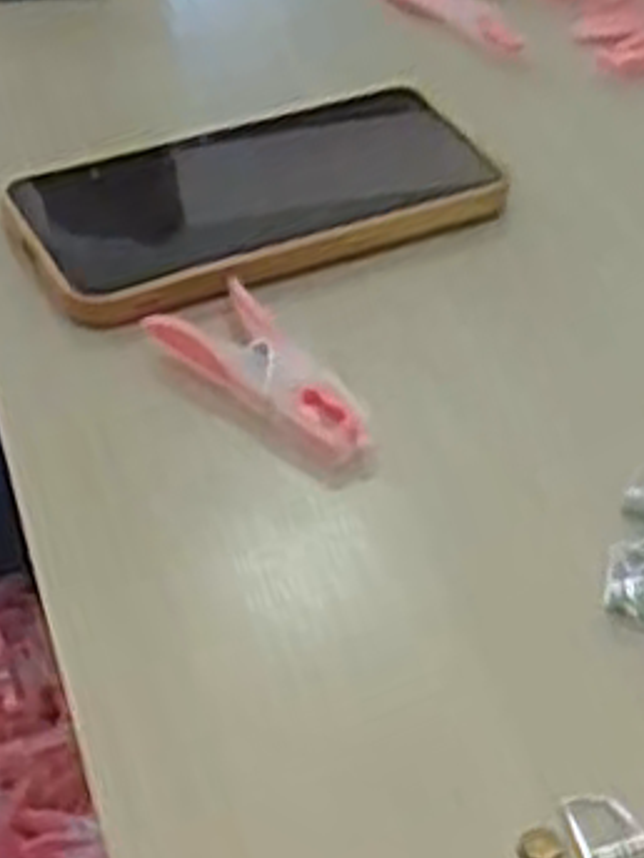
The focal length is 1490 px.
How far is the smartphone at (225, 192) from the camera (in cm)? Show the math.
Opposite edges: (30, 263), (482, 149)
Actual size across the line of sight ≈ 15.7 cm
Apparent size = √((482 − 30)² + (263 − 149)²) = 466 px
Distance from the camera = focal length × actual size / apparent size = 1490 × 15.7 / 466 = 50.2 cm
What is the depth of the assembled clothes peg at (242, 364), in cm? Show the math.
Opposite edges: (184, 318), (340, 472)
Actual size across the line of sight ≈ 6.5 cm
Apparent size = √((340 − 184)² + (472 − 318)²) = 219 px
Distance from the camera = focal length × actual size / apparent size = 1490 × 6.5 / 219 = 44.2 cm
